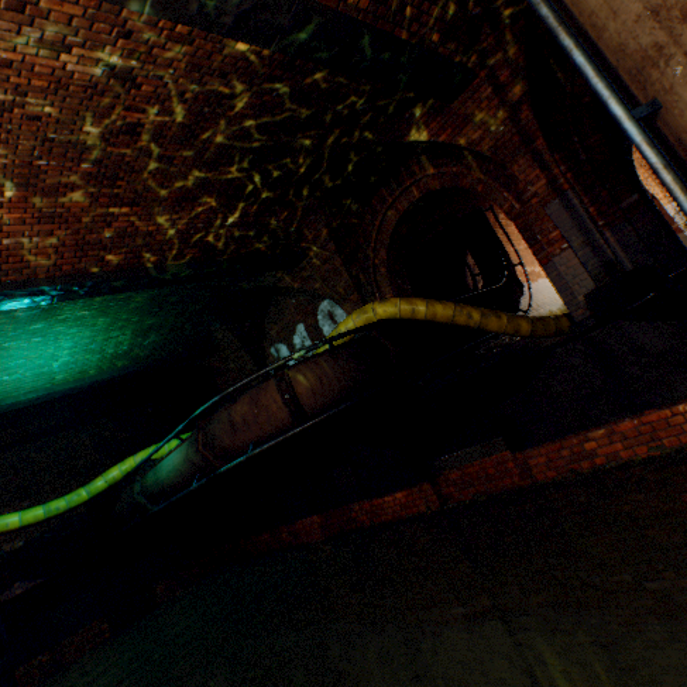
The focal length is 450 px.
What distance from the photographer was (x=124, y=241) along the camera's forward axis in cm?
694

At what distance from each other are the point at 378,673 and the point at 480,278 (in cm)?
1032

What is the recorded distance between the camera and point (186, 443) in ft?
30.0

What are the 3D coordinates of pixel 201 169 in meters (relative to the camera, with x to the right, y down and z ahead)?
(-2.04, -2.54, 6.43)

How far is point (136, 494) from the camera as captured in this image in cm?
1131

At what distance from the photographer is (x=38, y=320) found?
27.6ft

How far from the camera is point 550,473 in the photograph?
19.5ft

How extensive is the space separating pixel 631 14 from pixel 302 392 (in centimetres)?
608

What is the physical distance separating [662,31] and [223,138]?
5076 mm

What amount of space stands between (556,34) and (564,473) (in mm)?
4972

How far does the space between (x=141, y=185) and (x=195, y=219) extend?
48.5 inches

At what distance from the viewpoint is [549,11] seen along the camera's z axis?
2845 millimetres

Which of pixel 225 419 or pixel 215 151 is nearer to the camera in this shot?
pixel 215 151

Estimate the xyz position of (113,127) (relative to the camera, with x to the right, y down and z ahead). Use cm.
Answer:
(-260, -248, 507)

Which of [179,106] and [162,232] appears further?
[162,232]

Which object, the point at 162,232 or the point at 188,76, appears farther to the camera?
the point at 162,232

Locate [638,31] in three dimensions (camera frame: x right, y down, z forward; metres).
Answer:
(1.90, -2.01, 2.62)

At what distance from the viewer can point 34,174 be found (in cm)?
524

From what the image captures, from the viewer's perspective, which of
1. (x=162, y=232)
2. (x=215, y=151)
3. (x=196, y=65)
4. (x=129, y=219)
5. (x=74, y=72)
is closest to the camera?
(x=74, y=72)

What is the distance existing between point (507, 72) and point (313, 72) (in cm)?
311

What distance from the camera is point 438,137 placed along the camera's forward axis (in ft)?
23.9

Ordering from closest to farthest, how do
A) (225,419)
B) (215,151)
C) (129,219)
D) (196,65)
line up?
(196,65)
(215,151)
(129,219)
(225,419)

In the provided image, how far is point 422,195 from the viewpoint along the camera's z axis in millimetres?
8847
